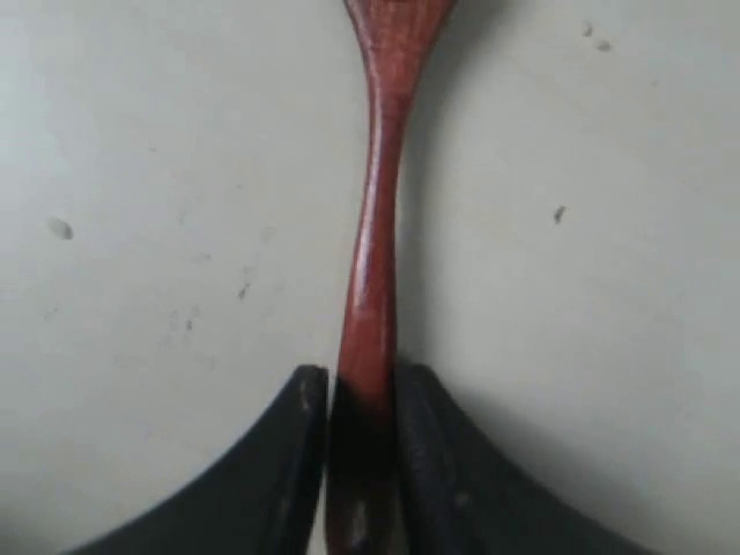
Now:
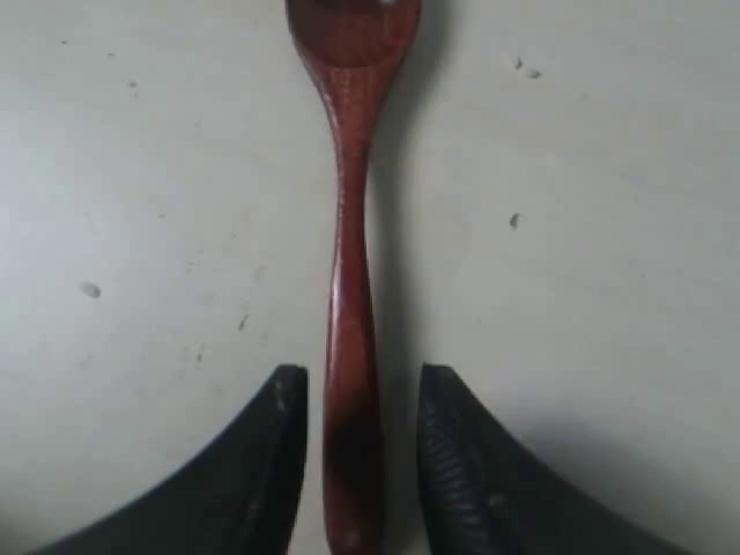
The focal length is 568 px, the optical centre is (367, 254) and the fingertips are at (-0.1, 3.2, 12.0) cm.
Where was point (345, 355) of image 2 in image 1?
[362, 348]
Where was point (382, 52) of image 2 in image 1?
out of view
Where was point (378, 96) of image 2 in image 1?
[424, 43]
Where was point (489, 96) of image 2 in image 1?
[551, 65]
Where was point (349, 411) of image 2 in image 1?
[363, 408]
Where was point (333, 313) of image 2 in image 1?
[353, 301]
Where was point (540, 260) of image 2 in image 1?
[579, 263]
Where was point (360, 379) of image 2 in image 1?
[377, 376]
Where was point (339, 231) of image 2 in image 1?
[367, 207]
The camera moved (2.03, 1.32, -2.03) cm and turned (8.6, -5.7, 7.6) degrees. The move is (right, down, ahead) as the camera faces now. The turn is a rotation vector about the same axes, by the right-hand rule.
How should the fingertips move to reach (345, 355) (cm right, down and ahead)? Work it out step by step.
In image 1: (362, 348)
Lens distortion: small
Corrected for the turn = (362, 348) rotated by (-8.6, 5.7, -7.6) degrees = (438, 435)
Parallax in x = 438 - 345 = 93 px
Pixels from centre = 438 - 367 = 71 px
Depth = (focal length · move right - pixels from centre · move ahead) / parallax = (568 · 2.03 - 71 · (-2.03)) / 93 = (1153.04 - (-144.13)) / 93 = 1297.17 / 93 = 13.9 cm
Right of the camera = (x - centre x) · depth / focal length = (345 - 367) · 13.9 / 568 = -0.5 cm
Down from the camera = (y - centre y) · depth / focal length = (355 - 254) · 13.9 / 568 = 2.5 cm
Offset = (right, down, depth) - fingertips = (-0.5, 2.5, 13.9) - (-0.1, 3.2, 12.0) = (-0.4, -0.7, 1.9) cm
Is that point where the fingertips would close? no
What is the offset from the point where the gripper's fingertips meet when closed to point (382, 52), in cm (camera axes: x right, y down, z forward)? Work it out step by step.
In image 1: out of view, so can't triangulate
Depth by eye ≈ 16.4 cm
Right of the camera = (x - centre x) · depth / focal length = (382 - 367) · 16.4 / 568 = 0.4 cm
Down from the camera = (y - centre y) · depth / focal length = (52 - 254) · 16.4 / 568 = -5.8 cm
Offset = (right, down, depth) - fingertips = (0.4, -5.8, 16.4) - (-0.1, 3.2, 12.0) = (0.5, -9.0, 4.4) cm
Is that point where the fingertips would close? no
